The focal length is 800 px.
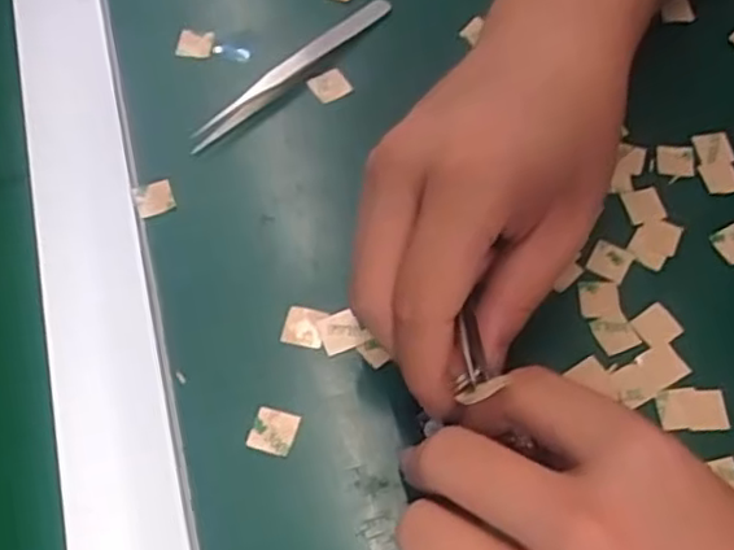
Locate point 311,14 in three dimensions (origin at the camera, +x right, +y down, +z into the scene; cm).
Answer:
(-2.6, -12.2, 38.4)

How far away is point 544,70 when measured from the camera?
0.261m

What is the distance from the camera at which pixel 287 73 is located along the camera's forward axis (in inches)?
14.02

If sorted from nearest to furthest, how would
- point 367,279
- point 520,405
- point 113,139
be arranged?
point 520,405 < point 367,279 < point 113,139

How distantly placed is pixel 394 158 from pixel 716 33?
221 millimetres

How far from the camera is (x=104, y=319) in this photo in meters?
0.556

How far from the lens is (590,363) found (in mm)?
298

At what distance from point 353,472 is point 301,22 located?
215 millimetres

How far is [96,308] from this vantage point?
1.808 ft

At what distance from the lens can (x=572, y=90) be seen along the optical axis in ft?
0.835

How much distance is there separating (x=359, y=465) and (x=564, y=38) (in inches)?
6.38

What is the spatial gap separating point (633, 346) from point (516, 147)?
0.349 feet

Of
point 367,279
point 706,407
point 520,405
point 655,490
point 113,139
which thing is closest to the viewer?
point 655,490

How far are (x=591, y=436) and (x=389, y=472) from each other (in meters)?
0.092

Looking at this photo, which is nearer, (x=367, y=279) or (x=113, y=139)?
(x=367, y=279)

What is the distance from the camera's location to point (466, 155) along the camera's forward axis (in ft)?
0.760

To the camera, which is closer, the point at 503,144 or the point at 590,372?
the point at 503,144

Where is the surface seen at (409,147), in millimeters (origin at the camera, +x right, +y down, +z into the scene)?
(13, -38, 244)

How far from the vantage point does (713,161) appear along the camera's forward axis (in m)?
0.343

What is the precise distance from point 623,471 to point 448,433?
1.99 inches

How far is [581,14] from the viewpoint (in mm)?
278

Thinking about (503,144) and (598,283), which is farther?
(598,283)

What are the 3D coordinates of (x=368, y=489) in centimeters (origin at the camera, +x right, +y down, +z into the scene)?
(0.1, 7.4, 27.6)
